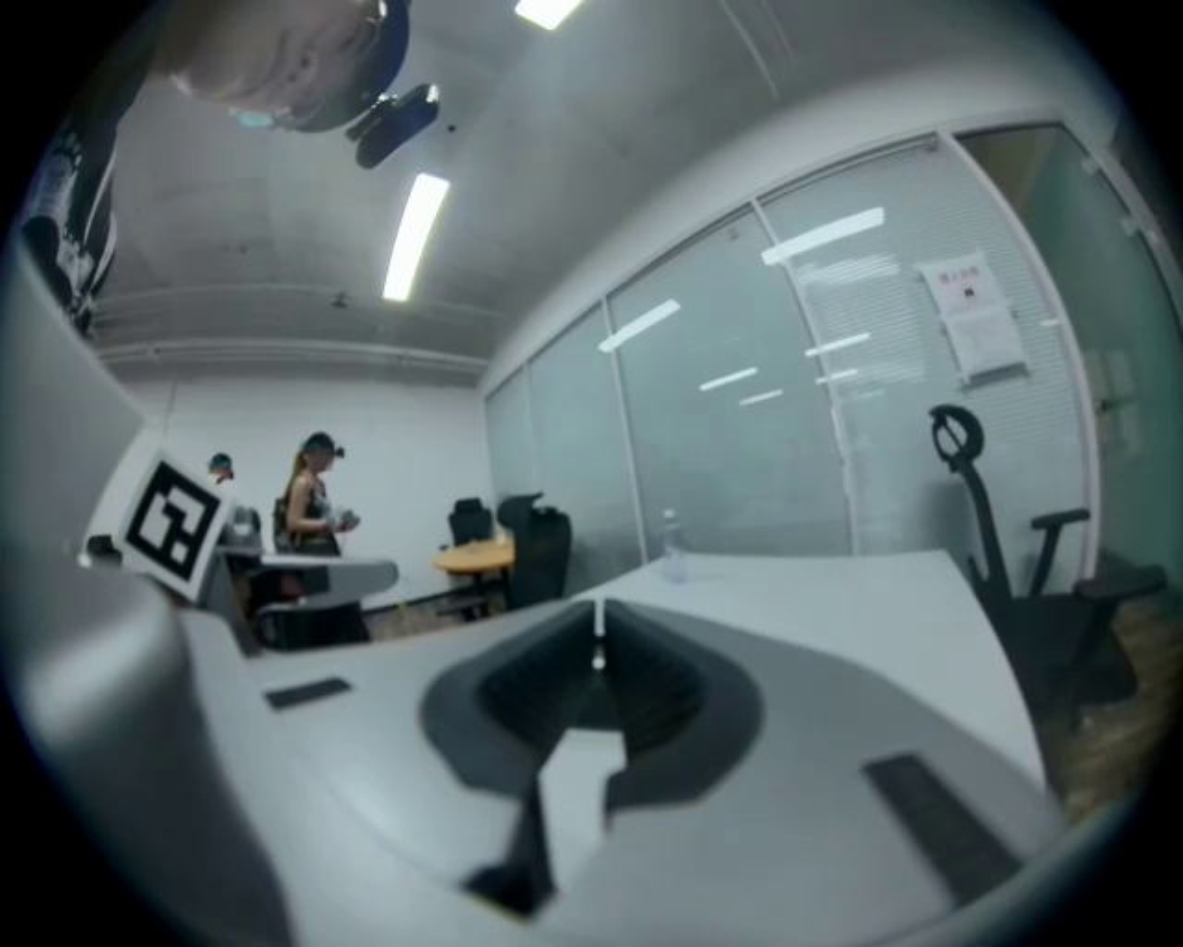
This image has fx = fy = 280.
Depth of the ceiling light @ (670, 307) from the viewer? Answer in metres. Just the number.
1.408
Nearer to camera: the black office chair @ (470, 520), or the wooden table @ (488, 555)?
wooden table
